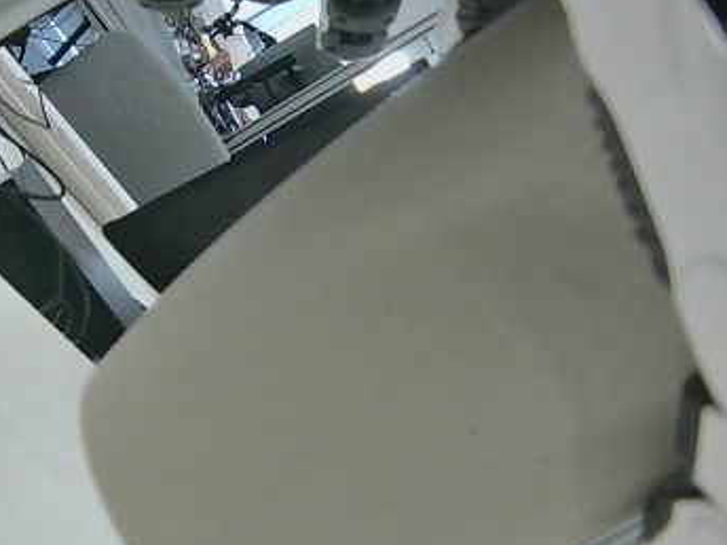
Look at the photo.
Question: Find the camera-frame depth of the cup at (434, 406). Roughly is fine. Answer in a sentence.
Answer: The cup at (434, 406) lies at roughly 116 mm from the camera.

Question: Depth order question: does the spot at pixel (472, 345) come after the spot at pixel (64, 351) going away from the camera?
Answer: no

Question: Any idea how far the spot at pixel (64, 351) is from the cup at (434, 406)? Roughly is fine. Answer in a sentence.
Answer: As the crow flies, the spot at pixel (64, 351) to the cup at (434, 406) is 590 mm.

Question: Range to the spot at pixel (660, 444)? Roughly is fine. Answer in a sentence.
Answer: The spot at pixel (660, 444) has a depth from the camera of 115 mm.

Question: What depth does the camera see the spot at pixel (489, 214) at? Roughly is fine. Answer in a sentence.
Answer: Seen from the camera, the spot at pixel (489, 214) lies at a depth of 110 mm.

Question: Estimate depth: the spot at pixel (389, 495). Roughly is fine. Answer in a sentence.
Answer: The distance between the lens and the spot at pixel (389, 495) is 120 mm.

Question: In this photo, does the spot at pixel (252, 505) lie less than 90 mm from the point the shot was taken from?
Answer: no

